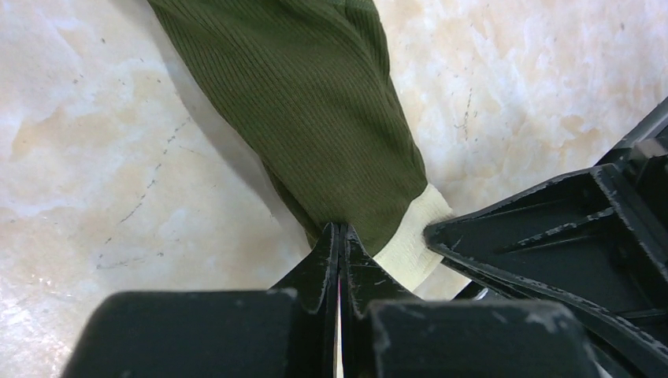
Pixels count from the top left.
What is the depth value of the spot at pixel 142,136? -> ~134 millimetres
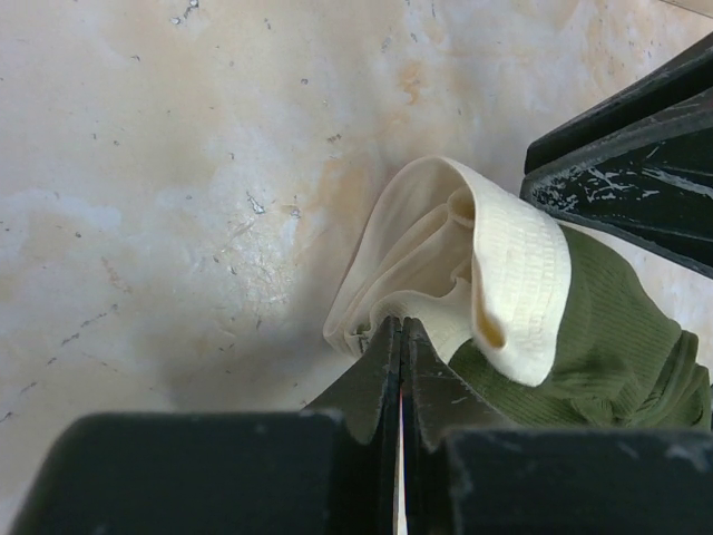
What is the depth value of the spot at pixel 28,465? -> ~110 millimetres
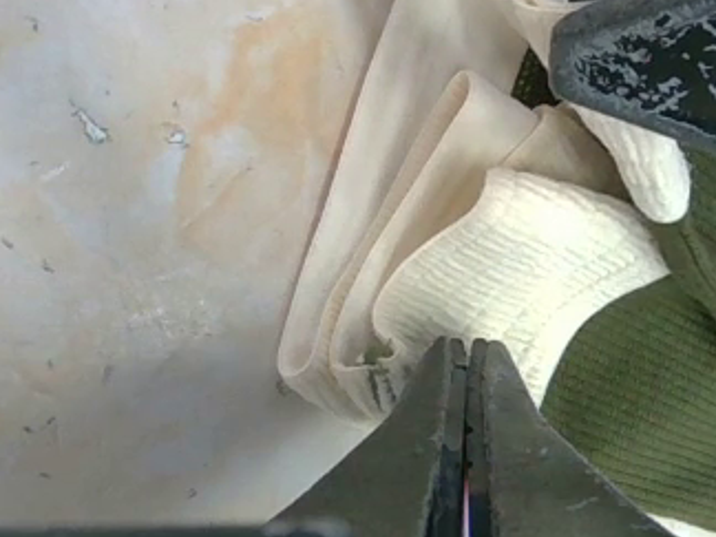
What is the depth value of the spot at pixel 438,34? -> ~149 millimetres
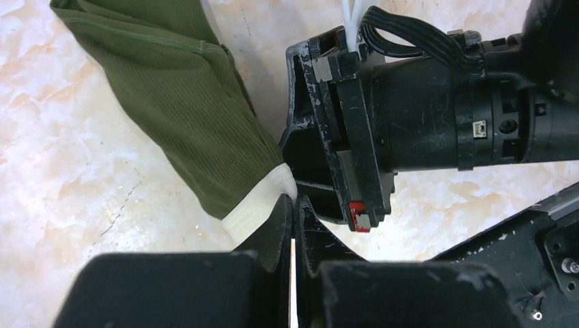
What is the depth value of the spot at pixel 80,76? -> ~212 millimetres
